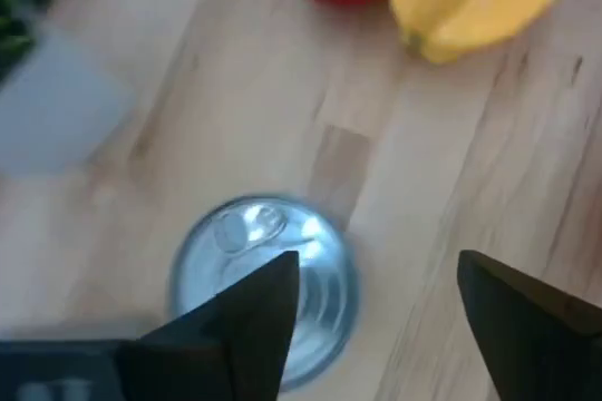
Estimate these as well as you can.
The gripper's remaining advance to be level with the can at (238, 261) is 5 centimetres.
The sideways correction needed to align the end effector with the can at (238, 261) is 6 centimetres to the left.
